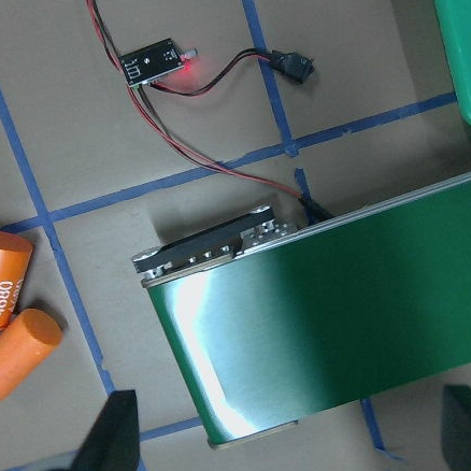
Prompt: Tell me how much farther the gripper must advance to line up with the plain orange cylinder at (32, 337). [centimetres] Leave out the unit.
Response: 28.7

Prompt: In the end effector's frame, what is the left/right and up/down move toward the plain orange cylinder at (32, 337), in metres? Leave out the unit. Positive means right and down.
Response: (-0.208, 0.080)

